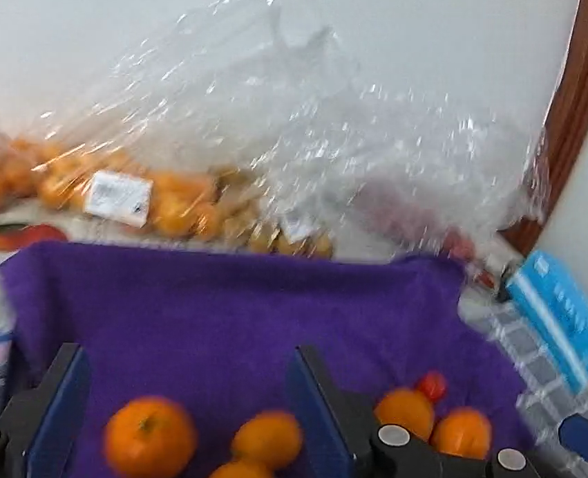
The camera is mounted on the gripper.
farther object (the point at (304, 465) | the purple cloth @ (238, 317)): the purple cloth @ (238, 317)
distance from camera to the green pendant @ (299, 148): not in frame
